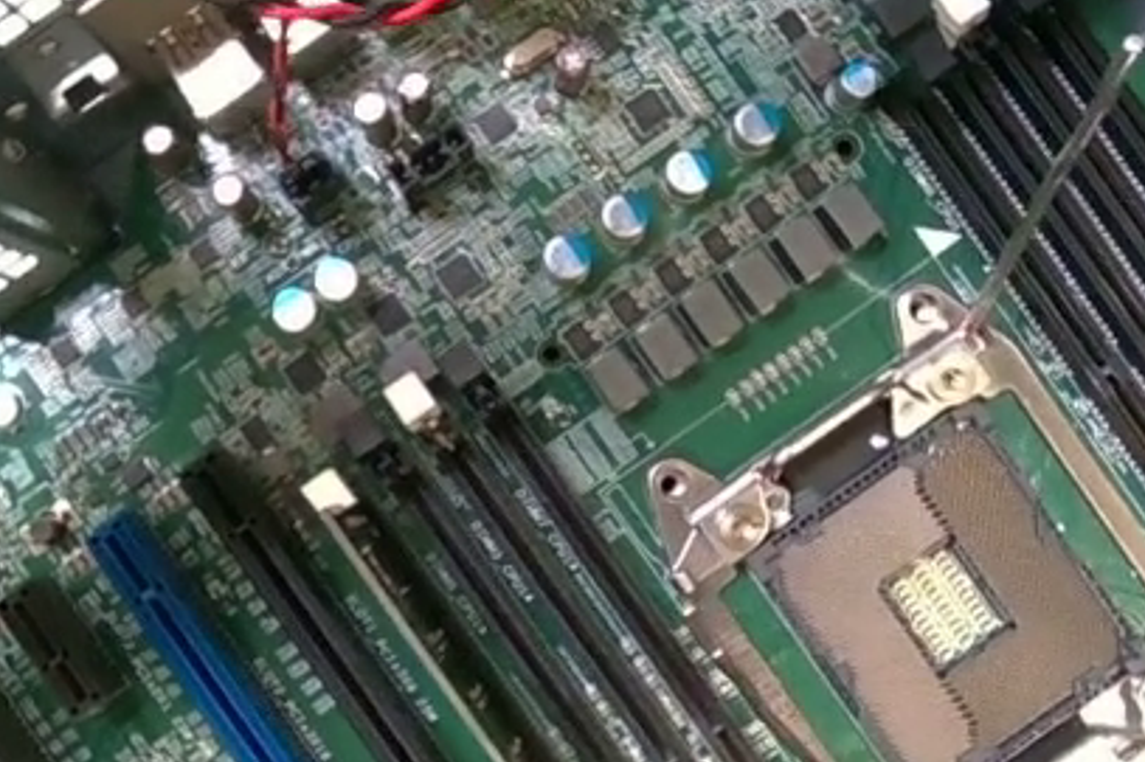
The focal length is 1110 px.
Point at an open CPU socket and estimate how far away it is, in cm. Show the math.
Location: (949, 600)
Edge pixels: (781, 735), (1124, 495)
Size in pixels = sqrt((1124 - 781)**2 + (735 - 495)**2) = 419 px
Actual size ~ 7.7 cm
Distance = focal length * actual size / size in pixels = 1110 * 7.7 / 419 = 20.4 cm
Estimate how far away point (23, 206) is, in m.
0.174
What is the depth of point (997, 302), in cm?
20.3
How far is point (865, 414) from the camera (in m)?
0.203
